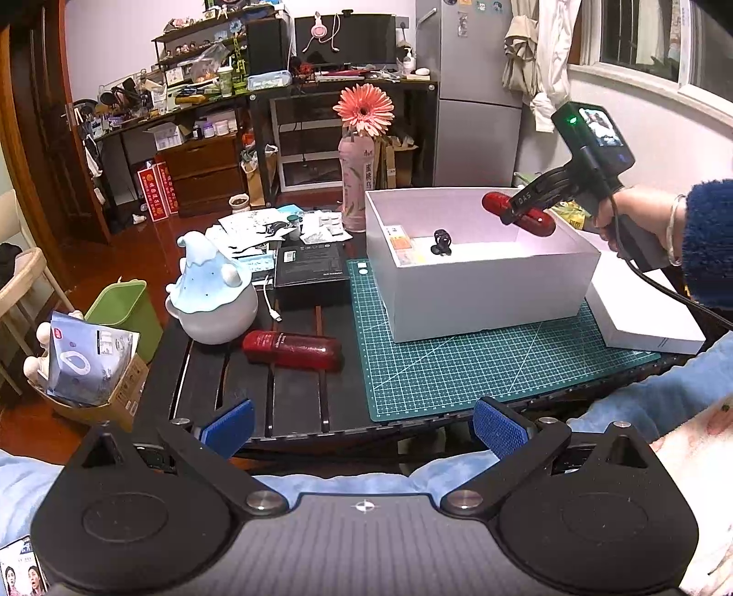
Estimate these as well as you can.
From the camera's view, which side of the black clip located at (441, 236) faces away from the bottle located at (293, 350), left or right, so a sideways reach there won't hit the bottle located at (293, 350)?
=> right
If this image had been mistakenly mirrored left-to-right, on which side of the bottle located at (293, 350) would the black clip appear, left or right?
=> left
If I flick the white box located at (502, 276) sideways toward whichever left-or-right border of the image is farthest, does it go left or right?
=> left
